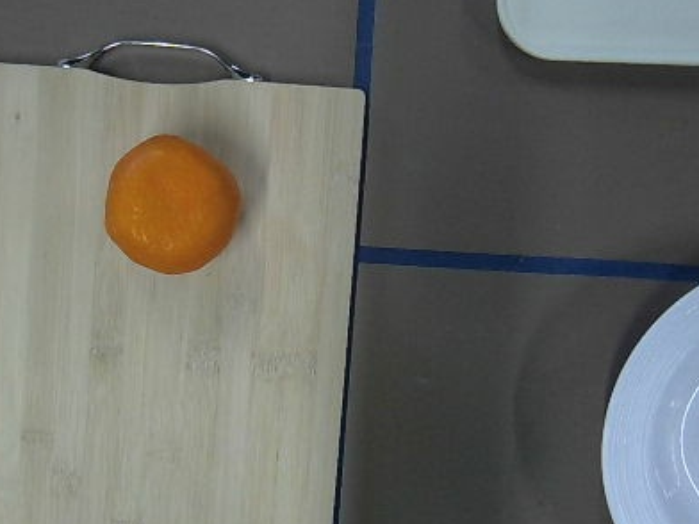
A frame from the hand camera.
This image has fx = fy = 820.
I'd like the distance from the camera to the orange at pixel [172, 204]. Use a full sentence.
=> The range from the camera to the orange at pixel [172, 204] is 41.8 cm.
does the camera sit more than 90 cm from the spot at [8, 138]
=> No
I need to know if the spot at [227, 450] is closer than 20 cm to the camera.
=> No
